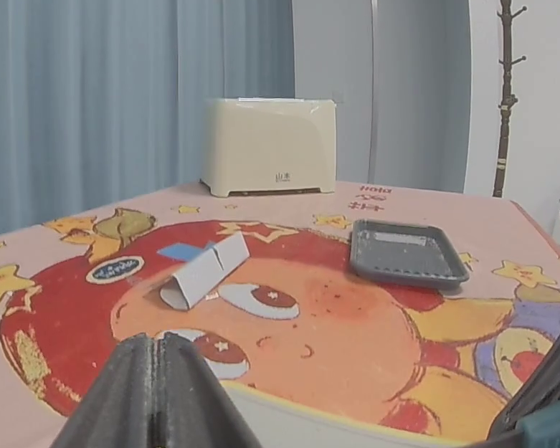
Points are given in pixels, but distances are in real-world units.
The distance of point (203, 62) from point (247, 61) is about 49.0 centimetres.
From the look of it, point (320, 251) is 41.4 centimetres from the camera.
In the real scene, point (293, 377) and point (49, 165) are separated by 97.7 centimetres, point to point.
